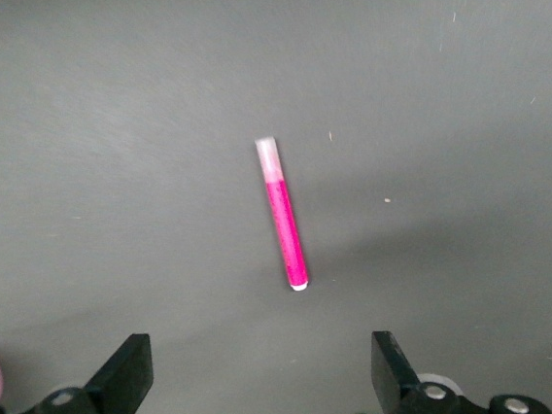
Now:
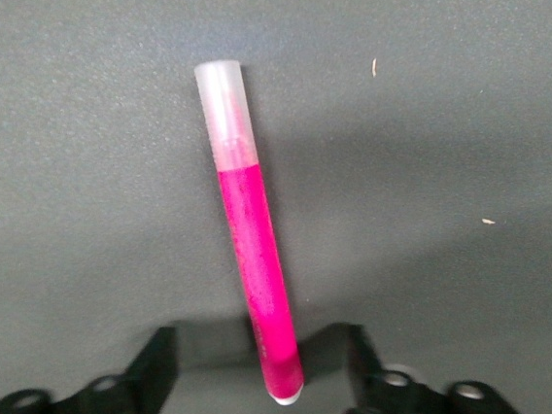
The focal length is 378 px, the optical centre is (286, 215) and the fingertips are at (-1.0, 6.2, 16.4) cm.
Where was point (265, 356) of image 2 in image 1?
[289, 268]
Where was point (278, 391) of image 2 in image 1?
[296, 280]
